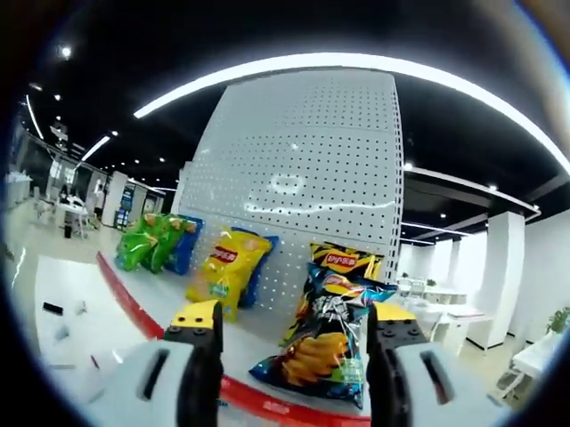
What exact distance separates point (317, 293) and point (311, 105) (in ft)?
1.779

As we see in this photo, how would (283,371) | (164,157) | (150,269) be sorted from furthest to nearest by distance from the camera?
(164,157)
(150,269)
(283,371)

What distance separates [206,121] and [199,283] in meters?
2.707

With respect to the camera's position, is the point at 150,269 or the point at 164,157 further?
the point at 164,157

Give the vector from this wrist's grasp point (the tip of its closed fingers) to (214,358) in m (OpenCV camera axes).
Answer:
(-0.046, 0.009, -0.068)

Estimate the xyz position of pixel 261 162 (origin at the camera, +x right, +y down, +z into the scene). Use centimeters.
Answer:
(-9.3, -15.1, 53.0)

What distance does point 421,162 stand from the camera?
82.56 inches

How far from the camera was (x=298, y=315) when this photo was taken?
10.50 inches

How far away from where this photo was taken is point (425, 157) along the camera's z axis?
6.510 feet

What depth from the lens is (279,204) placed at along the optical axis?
18.98 inches

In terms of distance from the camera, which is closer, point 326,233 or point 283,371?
point 283,371

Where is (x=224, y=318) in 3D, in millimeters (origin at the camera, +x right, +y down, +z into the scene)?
(-126, 193, 291)

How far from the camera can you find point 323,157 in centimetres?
47.3

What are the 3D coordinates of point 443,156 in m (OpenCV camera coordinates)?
(1.992, -0.767, 1.809)

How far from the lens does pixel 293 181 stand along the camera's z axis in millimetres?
484

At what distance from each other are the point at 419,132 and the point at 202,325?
2.419m

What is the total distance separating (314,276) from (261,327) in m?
0.161

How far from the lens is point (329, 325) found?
6.53 inches

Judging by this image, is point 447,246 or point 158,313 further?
point 447,246

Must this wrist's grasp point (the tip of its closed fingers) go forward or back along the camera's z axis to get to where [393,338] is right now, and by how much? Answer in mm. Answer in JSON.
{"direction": "back", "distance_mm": 69}

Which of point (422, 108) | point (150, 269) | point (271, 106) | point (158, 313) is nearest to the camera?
point (158, 313)

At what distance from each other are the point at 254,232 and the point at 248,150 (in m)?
0.264

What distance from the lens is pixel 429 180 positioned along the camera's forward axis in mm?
2168

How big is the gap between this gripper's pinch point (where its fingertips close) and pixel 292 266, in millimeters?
313

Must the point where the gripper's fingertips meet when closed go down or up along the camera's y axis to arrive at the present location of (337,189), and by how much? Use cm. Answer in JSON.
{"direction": "up", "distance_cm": 11.6}

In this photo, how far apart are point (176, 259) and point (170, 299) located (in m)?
0.216

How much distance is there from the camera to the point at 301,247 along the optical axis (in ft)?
1.437
